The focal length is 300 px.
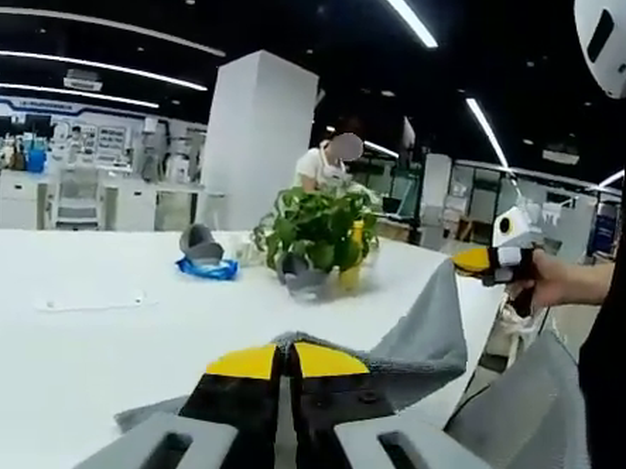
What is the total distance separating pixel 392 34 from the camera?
101.88 inches

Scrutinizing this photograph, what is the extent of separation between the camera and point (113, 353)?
373 mm

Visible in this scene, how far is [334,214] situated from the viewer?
32.88 inches

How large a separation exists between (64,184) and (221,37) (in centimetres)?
253.3

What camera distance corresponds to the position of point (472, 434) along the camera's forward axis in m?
0.296

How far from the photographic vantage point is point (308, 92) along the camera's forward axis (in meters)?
3.728

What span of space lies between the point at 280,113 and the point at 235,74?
0.897m

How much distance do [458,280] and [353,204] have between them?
0.658 metres

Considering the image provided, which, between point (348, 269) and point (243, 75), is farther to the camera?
point (243, 75)

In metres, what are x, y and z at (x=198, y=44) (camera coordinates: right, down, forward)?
(-1.497, -2.477, 3.140)

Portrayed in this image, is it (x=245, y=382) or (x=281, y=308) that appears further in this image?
(x=281, y=308)

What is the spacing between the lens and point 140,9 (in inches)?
87.30

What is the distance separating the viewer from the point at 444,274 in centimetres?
31.0

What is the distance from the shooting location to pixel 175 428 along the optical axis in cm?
5.2

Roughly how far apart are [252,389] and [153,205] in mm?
2969

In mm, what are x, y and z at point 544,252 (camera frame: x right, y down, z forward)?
(323, 33, 324)

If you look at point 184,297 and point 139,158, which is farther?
point 139,158

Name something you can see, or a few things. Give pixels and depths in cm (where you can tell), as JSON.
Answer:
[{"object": "white table", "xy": [26, 345]}, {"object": "grey towel", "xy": [424, 338]}, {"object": "grey mesh chair", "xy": [520, 430]}, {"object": "potted plant", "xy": [315, 229], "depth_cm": 85.4}]
